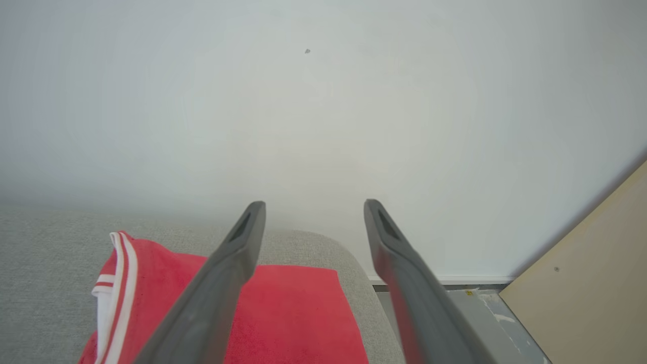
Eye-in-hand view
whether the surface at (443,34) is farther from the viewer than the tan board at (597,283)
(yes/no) no
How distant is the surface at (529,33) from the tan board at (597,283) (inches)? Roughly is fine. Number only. 26
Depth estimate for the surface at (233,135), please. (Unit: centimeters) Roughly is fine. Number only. 35
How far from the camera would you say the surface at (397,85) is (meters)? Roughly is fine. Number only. 0.35
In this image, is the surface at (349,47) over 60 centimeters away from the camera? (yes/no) no
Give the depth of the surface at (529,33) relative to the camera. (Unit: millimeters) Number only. 343
